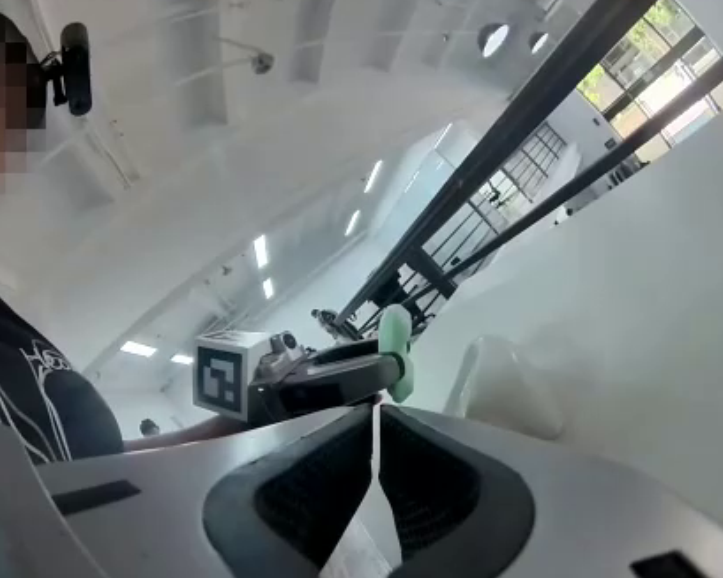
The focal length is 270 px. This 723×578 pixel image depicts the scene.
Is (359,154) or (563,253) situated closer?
(563,253)

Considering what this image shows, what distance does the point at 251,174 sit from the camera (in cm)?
306.0

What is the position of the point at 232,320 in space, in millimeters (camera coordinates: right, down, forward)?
(-3443, 853, 6755)

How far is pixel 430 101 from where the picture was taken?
4.42 m

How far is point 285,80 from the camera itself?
3211mm

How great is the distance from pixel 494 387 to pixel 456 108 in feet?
20.26

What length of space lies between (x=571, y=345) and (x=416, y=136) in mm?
4905

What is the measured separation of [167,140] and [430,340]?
360.8 cm

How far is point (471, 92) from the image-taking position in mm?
4993

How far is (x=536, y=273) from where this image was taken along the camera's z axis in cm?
45.7

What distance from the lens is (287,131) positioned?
331.8 cm

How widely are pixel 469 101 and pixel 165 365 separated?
990.6 centimetres

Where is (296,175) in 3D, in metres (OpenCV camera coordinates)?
(-0.863, -1.471, 3.277)

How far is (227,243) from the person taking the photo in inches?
111.94

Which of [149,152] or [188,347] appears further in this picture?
[188,347]

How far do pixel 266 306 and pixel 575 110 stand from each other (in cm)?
972.8

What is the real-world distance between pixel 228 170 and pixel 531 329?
3.57 metres

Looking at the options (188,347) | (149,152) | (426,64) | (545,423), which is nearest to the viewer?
(545,423)

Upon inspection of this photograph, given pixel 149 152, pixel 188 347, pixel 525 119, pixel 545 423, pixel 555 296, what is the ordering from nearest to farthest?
pixel 545 423, pixel 555 296, pixel 525 119, pixel 149 152, pixel 188 347

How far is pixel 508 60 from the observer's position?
500.6cm

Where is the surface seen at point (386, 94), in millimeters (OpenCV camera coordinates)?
(403, -3445, 4063)

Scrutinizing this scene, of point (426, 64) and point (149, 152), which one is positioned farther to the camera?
point (426, 64)

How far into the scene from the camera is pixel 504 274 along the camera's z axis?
0.61 meters
